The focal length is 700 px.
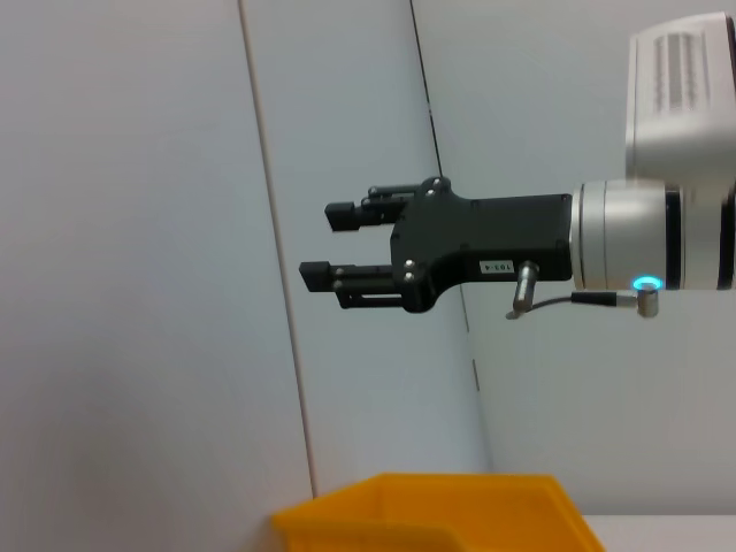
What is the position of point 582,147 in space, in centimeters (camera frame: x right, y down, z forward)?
(28.0, -16.5, 88.9)

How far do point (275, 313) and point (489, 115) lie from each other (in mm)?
482

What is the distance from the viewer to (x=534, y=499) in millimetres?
551

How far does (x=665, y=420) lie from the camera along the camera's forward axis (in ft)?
2.742

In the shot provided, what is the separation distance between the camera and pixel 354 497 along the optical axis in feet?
2.072

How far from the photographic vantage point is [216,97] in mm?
623

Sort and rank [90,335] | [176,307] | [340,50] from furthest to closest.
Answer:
[340,50] > [176,307] > [90,335]

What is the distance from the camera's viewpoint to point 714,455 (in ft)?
2.646

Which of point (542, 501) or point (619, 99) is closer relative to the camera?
point (542, 501)

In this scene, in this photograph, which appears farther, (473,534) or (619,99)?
(619,99)

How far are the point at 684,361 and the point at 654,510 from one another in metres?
0.181

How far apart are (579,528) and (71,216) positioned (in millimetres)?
432

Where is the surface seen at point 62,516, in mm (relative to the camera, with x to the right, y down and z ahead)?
(-184, 148, 438)

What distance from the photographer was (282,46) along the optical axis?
719mm

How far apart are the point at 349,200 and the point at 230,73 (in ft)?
0.636

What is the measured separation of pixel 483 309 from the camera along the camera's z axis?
96.9 centimetres

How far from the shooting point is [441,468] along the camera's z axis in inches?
32.77

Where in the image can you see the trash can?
(437, 519)
